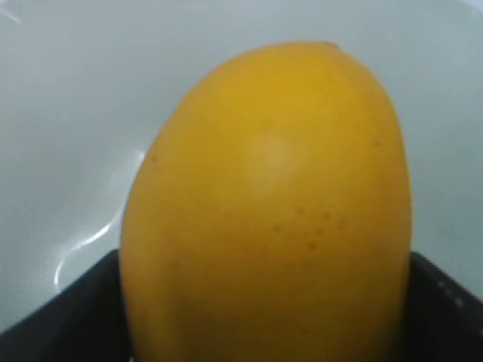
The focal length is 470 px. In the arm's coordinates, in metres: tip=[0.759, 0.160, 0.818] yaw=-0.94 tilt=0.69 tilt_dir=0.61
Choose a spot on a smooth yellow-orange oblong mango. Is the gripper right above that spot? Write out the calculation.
Smooth yellow-orange oblong mango: at (267, 224)
Spot straight below the gripper: (261, 282)
Offset right in the picture ≈ 0.000 m
Offset up in the picture ≈ 0.006 m
Picture right, in the arm's axes = (cos(yaw), sin(yaw)) = (cos(-0.94), sin(-0.94)) = (0.590, -0.808)
Picture up, in the arm's axes = (-sin(yaw), cos(yaw)) = (0.808, 0.590)
Move = offset right * picture right + offset up * picture up = 0.000 * (0.590, -0.808) + 0.006 * (0.808, 0.590) = (0.005, 0.004) m
Goal = tip + move = (0.759, 0.160) + (0.005, 0.004) = (0.764, 0.164) m
Distance to move = sqrt(0.005^2 + 0.004^2) = 0.006 m
Lined up (within 0.02 m)? 0.006 < 0.02, so yes
